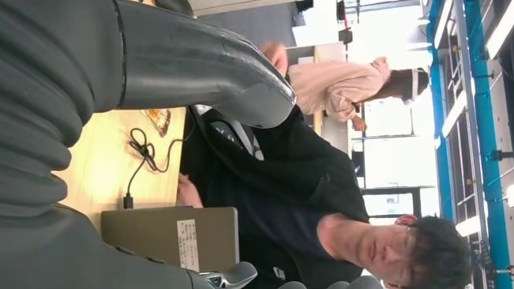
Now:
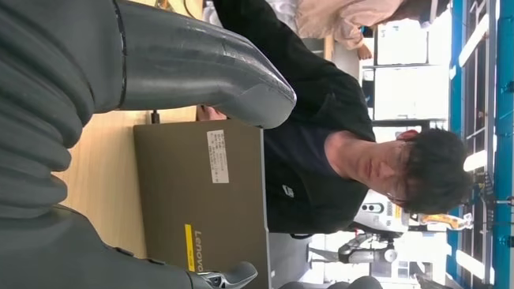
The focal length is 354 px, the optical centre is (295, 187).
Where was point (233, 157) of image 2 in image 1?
[206, 249]
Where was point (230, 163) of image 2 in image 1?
[203, 255]
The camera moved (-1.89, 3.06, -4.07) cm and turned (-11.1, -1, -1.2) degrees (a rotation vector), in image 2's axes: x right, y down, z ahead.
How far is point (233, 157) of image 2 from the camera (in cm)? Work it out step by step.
Same point in image 1: (206, 249)
Lens distortion: small
Corrected for the turn = (206, 249) rotated by (11.1, 1, 1.2) degrees = (213, 178)
Disparity in y = 178 - 157 = 21 px
Pixels from centre = 178 - 187 = -9 px
Depth = (focal length * move down - pixels from centre * move ahead) / disparity = (354 * 3.06 - (-9) * (-4.07)) / 21 = (1083.24 - 36.63) / 21 = 1046.61 / 21 = 49.8 cm
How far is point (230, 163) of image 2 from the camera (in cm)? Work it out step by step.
Same point in image 1: (203, 255)
Lens distortion: small
Corrected for the turn = (203, 255) rotated by (11.1, 1, 1.2) degrees = (210, 184)
Disparity in y = 184 - 163 = 21 px
Pixels from centre = 184 - 187 = -3 px
Depth = (focal length * move down - pixels from centre * move ahead) / disparity = (354 * 3.06 - (-3) * (-4.07)) / 21 = (1083.24 - 12.21) / 21 = 1071.03 / 21 = 51.0 cm
